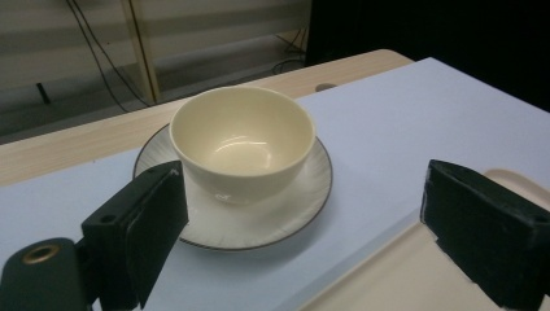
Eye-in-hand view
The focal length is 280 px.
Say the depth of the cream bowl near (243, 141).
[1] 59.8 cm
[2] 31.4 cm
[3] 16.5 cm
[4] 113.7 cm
[2]
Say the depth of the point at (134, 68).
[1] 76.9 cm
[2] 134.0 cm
[2]
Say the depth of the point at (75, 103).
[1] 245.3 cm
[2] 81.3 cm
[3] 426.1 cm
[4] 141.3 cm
[4]
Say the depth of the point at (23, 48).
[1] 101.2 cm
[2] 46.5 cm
[1]
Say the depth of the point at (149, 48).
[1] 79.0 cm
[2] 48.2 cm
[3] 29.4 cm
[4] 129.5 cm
[4]
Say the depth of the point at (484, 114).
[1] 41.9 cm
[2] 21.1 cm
[1]
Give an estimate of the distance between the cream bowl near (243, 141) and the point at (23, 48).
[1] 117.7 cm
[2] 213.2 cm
[1]
